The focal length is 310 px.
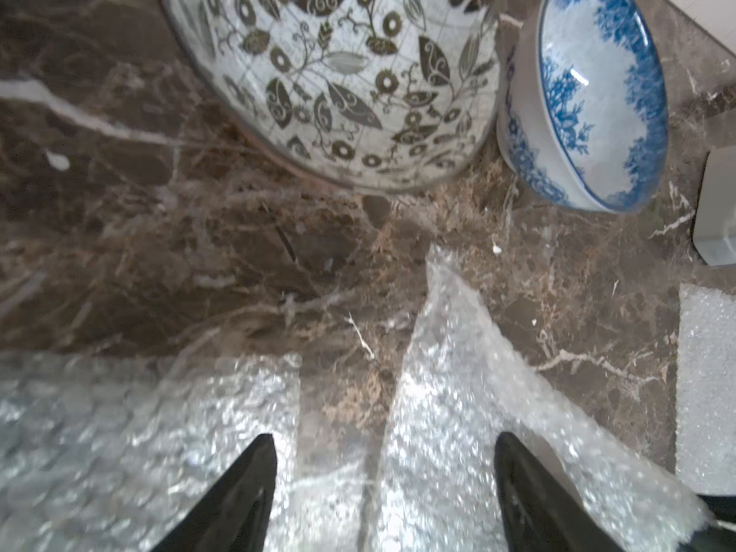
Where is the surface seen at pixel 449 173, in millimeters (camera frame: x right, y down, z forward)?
(29, -34, 108)

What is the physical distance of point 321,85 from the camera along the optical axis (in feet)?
0.460

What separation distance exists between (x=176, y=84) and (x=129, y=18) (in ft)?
0.082

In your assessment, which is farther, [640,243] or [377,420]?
[640,243]

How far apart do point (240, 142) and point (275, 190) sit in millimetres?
23

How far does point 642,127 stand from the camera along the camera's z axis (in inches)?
7.16

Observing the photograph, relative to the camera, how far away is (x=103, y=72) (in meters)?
0.117

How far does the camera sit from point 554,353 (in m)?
0.214

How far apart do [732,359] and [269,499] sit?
501mm

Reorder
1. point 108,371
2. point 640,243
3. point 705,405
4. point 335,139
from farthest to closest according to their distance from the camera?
1. point 705,405
2. point 640,243
3. point 335,139
4. point 108,371

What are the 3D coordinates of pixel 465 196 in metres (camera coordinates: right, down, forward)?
(0.060, -0.045, 0.184)

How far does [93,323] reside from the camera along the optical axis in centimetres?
11.4

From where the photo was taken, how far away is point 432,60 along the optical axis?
0.140m

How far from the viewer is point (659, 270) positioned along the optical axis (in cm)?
27.6

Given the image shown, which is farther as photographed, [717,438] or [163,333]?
[717,438]

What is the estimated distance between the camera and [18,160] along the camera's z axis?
4.25 inches

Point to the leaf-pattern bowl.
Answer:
(353, 85)

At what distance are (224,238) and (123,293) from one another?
0.039 meters
